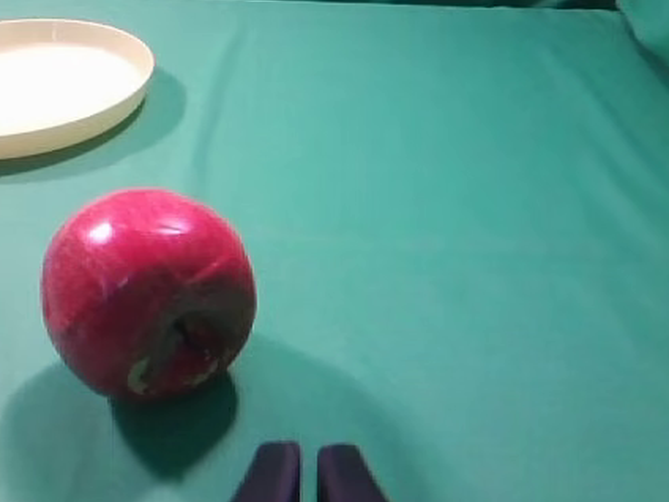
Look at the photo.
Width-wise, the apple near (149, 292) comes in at 0.077 metres.
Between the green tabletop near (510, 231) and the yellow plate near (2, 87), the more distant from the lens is the yellow plate.
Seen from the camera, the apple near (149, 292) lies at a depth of 0.261 metres.
